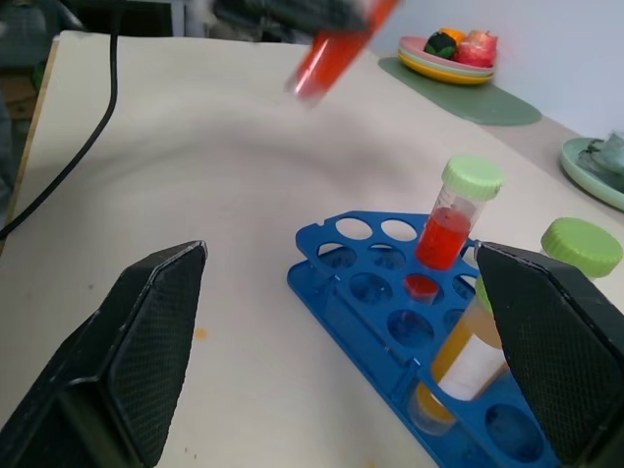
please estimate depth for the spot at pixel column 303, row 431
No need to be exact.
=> 22 centimeters
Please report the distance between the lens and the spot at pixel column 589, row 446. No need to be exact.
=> 6 centimeters
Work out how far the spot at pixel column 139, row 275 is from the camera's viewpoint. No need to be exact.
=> 7 centimeters
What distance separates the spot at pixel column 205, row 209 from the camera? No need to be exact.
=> 35 centimeters
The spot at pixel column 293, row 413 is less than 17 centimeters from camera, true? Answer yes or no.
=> no
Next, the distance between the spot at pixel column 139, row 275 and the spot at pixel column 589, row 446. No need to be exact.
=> 8 centimeters
